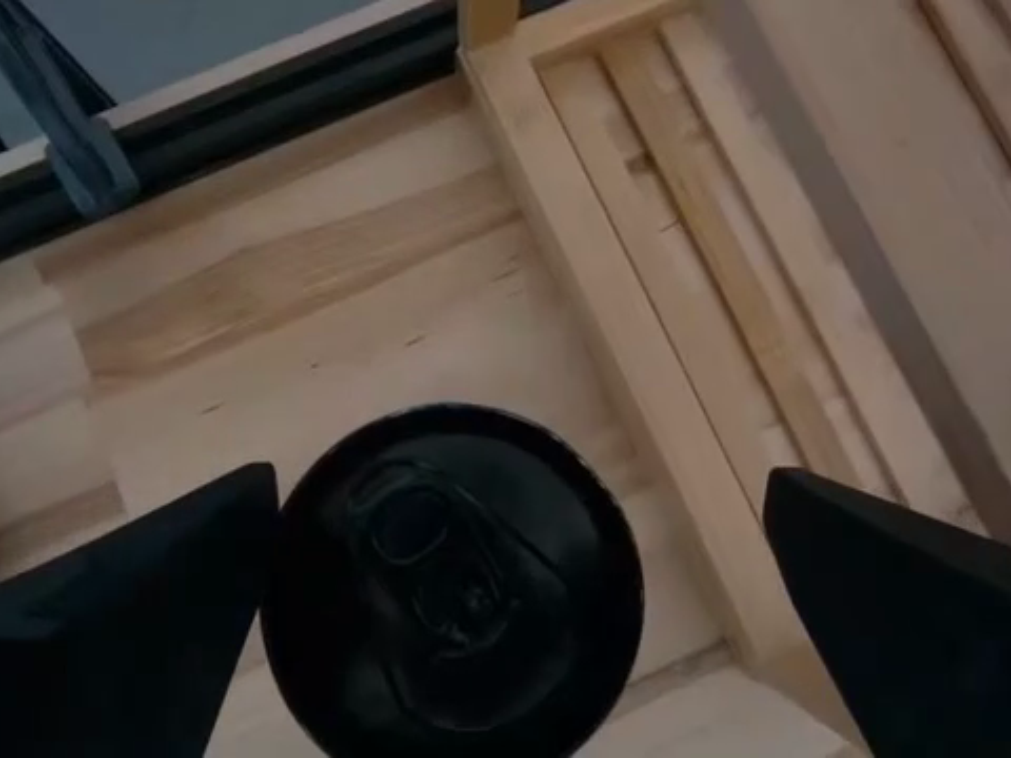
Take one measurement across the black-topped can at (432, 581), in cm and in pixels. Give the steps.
Physical size ≈ 5.4 cm
Edges: (272, 581), (641, 581)
Apparent size = 641 - 272 = 369 px
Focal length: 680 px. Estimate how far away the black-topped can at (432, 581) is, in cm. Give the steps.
Depth = focal length × physical size / apparent size = 680 × 5.4 / 369 = 10.0 cm
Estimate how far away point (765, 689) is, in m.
0.243
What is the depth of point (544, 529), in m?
0.098
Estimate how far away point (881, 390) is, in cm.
25.7
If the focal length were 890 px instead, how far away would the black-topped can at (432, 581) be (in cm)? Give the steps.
Depth = focal length × physical size / apparent size = 890 × 5.4 / 369 = 13.0 cm
